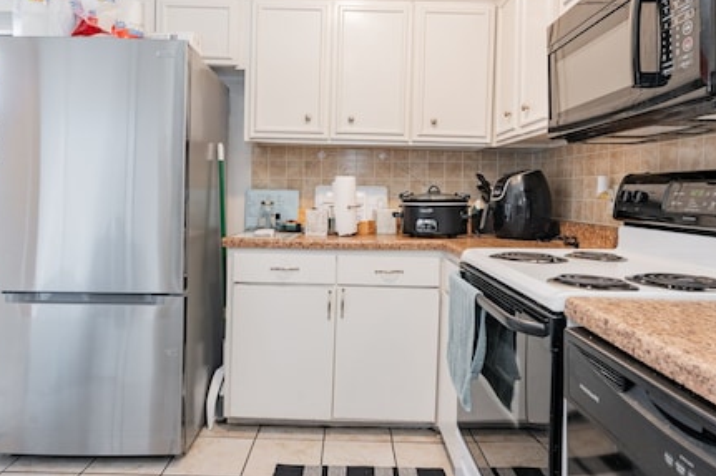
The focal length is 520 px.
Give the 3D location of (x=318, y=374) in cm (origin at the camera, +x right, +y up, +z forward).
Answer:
(-18, -61, 237)

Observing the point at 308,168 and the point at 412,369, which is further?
the point at 308,168

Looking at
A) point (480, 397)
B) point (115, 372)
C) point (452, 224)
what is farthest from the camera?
point (452, 224)

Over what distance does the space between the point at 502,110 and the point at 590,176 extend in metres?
0.51

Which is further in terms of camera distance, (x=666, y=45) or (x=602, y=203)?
(x=602, y=203)

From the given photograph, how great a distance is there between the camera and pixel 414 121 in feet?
8.48

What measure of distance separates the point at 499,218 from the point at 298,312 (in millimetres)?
1015

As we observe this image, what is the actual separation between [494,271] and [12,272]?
1.82m

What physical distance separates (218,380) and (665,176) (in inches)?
79.8

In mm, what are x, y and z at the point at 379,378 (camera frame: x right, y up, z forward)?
(97, -630, 2381)

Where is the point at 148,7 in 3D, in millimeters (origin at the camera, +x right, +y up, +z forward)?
(-1047, 1156, 2485)

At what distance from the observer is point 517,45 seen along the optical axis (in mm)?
2252

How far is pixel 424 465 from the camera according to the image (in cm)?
216

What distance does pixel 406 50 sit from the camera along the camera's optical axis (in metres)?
2.54

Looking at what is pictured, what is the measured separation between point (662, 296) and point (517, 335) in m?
0.33

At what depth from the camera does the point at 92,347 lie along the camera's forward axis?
2.04 metres

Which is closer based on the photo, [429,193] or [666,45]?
[666,45]

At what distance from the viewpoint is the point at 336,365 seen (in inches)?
93.4

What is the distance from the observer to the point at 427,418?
2401 millimetres

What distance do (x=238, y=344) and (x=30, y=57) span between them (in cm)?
145

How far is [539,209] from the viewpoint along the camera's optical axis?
2.26 metres

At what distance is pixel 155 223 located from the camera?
200 centimetres

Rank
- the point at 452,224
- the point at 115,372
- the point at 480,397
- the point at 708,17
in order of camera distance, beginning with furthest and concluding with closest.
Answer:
1. the point at 452,224
2. the point at 115,372
3. the point at 480,397
4. the point at 708,17
